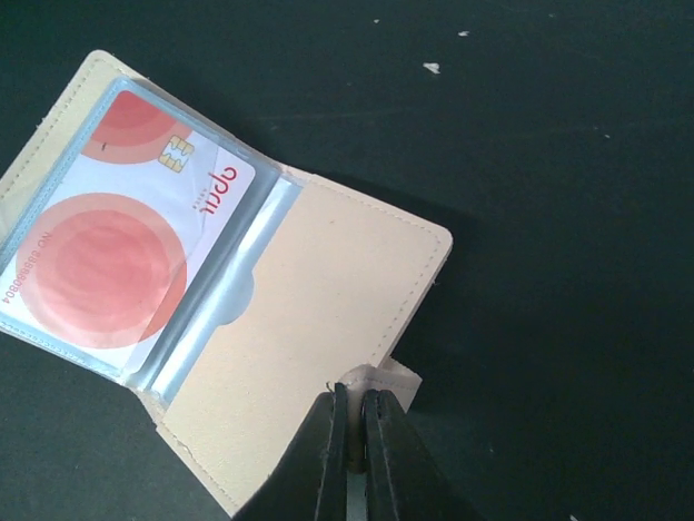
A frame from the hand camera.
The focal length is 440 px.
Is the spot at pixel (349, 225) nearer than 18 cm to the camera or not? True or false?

true

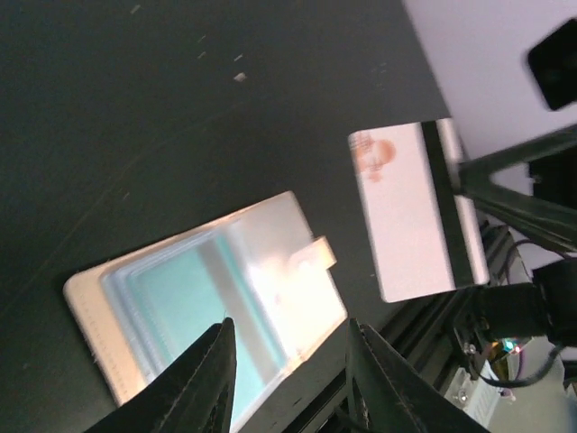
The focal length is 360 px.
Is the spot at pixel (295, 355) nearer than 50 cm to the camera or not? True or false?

true

